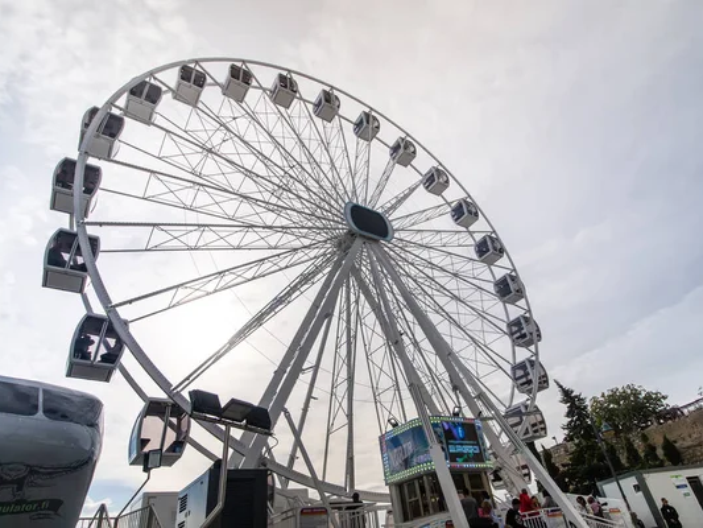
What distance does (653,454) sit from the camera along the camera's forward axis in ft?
125

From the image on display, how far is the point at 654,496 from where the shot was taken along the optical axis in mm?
19137

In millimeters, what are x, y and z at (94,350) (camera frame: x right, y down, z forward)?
(-6892, 2316, 12533)

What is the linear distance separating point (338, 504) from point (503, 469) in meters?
6.03

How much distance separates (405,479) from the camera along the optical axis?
1658 cm

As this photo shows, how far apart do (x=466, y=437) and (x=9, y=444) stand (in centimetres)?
1494

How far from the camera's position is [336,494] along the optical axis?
17.9 metres

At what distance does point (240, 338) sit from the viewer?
14709mm

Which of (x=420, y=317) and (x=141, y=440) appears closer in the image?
(x=141, y=440)

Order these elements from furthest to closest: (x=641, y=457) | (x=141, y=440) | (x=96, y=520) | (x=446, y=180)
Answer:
(x=641, y=457) → (x=446, y=180) → (x=141, y=440) → (x=96, y=520)

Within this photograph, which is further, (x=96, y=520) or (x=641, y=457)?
(x=641, y=457)

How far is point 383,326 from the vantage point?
638 inches

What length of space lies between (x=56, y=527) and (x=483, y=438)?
14987 millimetres

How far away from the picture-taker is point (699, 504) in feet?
61.6

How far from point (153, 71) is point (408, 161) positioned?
11.8 metres

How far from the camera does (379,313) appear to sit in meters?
16.6

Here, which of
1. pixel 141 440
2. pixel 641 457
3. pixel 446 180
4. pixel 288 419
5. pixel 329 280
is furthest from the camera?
pixel 641 457

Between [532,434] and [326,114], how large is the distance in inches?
649

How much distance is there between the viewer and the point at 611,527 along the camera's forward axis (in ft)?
44.0

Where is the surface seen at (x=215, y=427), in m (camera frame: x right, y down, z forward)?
(-3.65, 4.38, 12.54)

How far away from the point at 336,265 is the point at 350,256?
0.77m

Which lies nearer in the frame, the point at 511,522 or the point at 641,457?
the point at 511,522

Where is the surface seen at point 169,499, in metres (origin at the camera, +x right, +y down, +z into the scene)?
(-8.57, 11.09, 21.98)
